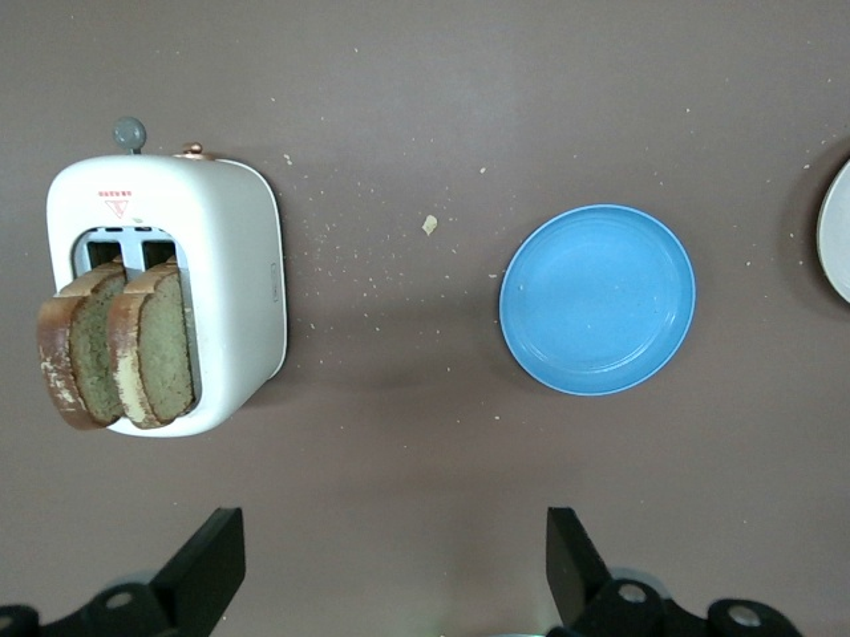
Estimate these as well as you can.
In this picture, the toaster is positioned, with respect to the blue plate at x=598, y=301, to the left.
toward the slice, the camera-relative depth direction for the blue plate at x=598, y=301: closer
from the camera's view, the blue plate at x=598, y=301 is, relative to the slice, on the right.
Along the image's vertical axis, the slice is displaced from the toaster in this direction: down.
